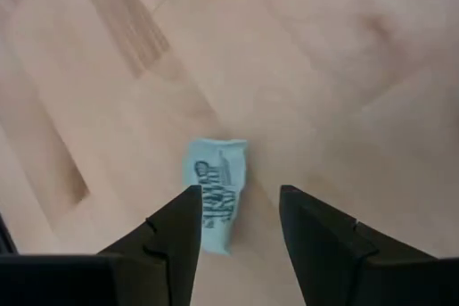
Would moving the gripper 10 millimetres in its pointing direction leave it still before the pale green packet at column 215, row 160? Yes or no? yes
What is the two-direction offset between the gripper axis and the pale green packet at column 215, row 160? A rough figure will do. left: 9 millimetres, up: 3 millimetres
